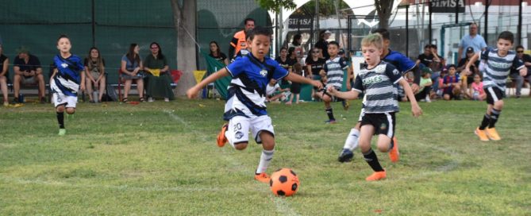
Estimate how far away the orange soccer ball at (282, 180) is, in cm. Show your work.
Edge pixels: (269, 182), (299, 182)
Real size ≈ 30.1 cm
Apparent size = 299 - 269 = 30 px
Focal length ≈ 700 px
Depth = focal length · real size / apparent size = 700 · 30.1 / 30 = 702.3 cm
